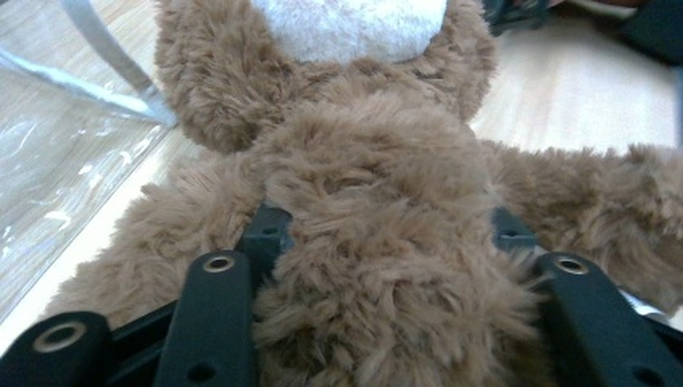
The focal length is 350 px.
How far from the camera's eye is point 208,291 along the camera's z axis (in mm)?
65

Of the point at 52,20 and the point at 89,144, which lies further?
the point at 52,20

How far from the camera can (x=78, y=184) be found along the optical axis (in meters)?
0.194

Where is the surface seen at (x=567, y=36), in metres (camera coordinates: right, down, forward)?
(0.176, -0.123, 0.269)

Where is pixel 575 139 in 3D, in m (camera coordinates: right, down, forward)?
(0.149, -0.035, 0.221)

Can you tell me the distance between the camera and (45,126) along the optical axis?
0.699ft

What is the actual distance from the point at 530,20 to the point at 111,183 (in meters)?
0.262

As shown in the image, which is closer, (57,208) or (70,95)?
(57,208)

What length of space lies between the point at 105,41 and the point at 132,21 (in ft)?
0.462

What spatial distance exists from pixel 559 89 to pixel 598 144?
0.158 ft

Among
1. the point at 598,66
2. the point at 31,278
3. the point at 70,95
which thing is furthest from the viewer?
the point at 598,66

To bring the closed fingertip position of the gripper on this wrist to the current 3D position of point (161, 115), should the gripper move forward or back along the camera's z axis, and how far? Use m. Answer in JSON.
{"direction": "forward", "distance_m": 0.100}

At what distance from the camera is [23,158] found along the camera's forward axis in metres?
0.201

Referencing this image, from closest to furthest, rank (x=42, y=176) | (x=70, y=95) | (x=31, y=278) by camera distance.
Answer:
(x=31, y=278)
(x=42, y=176)
(x=70, y=95)

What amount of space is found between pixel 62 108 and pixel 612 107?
362 mm

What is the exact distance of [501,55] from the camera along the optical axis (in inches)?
10.09

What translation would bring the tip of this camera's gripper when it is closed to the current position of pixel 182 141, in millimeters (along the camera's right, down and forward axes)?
(-105, -40, 97)

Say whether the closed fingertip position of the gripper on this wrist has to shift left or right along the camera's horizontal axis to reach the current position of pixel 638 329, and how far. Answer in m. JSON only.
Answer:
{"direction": "right", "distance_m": 0.038}

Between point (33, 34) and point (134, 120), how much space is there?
0.410 ft

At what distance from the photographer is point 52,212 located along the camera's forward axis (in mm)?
185

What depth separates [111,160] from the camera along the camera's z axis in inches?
7.96

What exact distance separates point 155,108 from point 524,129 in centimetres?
23.1

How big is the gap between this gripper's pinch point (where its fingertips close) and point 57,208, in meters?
0.178

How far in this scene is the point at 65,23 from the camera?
0.858ft

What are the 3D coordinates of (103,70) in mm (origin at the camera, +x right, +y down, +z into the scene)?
(-163, -85, 239)

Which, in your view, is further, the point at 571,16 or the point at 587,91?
the point at 571,16

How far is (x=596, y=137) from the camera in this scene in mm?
222
